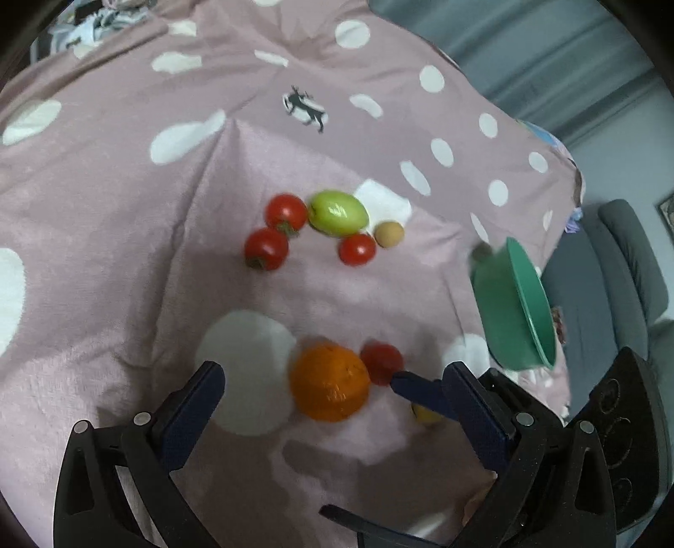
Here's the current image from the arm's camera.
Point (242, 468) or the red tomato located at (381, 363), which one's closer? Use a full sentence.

Of the red tomato located at (381, 363) and point (242, 468), the one in front from the camera's view is point (242, 468).

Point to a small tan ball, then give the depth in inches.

(389, 234), 9.3 inches

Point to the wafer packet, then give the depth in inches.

I can't find the wafer packet in this picture.

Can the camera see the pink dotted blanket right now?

yes

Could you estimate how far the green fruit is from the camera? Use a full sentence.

Seen from the camera, the green fruit lies at a depth of 7.6 inches.

